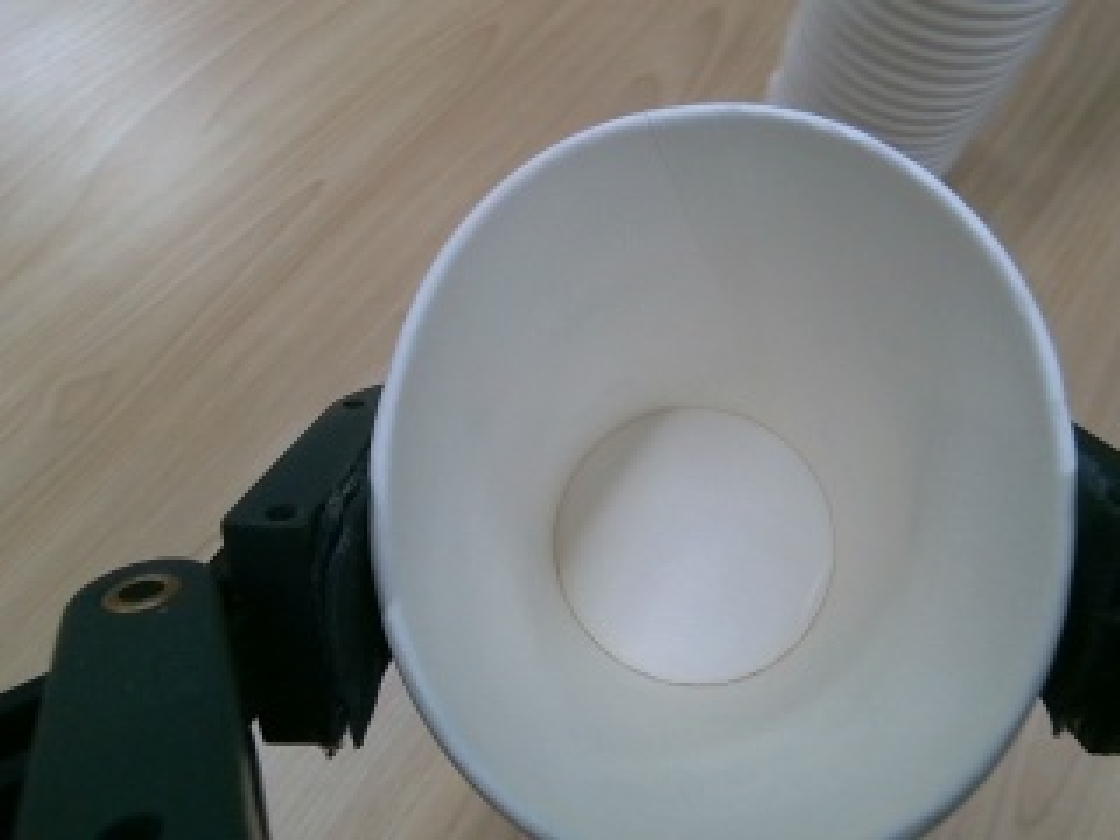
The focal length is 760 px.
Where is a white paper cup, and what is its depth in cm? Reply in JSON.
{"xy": [722, 463], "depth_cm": 13.0}
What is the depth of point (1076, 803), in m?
0.199
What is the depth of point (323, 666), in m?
0.071
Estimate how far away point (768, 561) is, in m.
0.123
